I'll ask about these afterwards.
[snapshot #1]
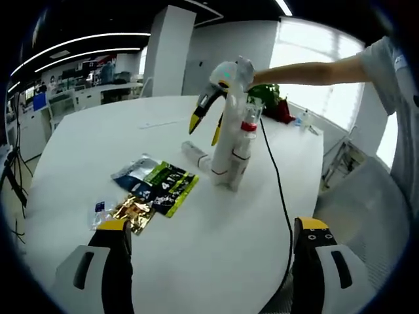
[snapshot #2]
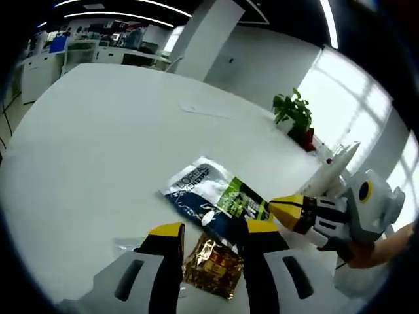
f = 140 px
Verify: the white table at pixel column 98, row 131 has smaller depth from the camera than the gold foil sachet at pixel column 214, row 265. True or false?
False.

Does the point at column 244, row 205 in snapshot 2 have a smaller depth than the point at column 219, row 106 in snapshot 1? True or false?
True.

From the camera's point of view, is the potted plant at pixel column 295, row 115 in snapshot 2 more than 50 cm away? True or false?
True.

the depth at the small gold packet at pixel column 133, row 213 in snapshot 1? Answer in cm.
19.0 cm.

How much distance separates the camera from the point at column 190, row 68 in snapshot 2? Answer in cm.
239.6 cm.

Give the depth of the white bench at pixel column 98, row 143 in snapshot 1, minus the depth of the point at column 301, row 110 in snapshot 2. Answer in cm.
-49.4 cm.

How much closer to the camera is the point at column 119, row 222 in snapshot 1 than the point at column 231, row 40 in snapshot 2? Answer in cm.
257.6 cm.

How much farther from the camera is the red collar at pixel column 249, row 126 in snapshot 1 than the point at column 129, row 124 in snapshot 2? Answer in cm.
4.1 cm.

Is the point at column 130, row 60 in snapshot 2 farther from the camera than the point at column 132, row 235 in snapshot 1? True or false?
True.

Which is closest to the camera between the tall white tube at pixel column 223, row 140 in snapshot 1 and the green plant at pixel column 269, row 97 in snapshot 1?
The tall white tube.

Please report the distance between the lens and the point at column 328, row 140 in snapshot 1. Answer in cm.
169.5 cm.

